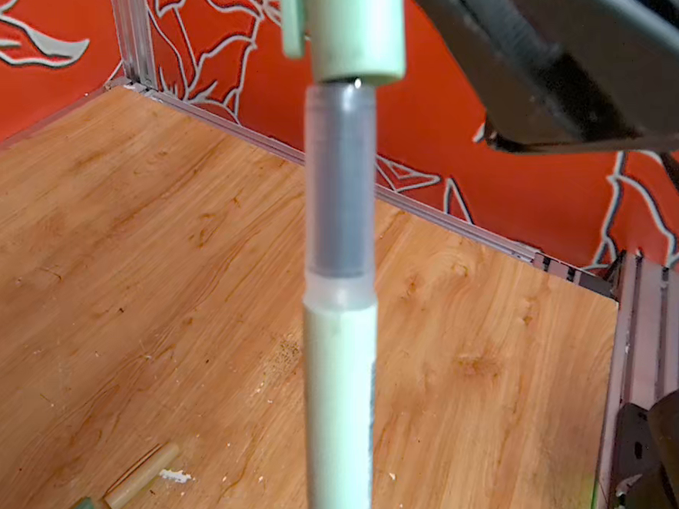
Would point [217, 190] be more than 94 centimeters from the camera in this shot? No.
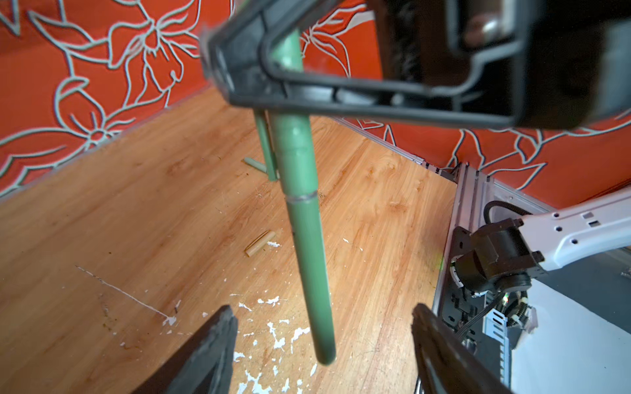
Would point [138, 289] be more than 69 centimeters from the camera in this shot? No.
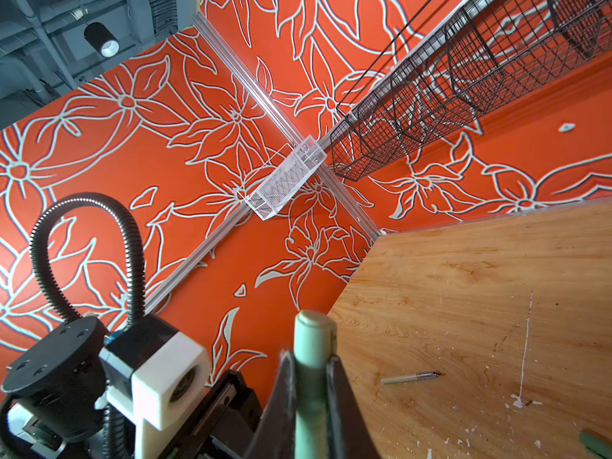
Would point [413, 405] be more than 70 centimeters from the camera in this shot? No.
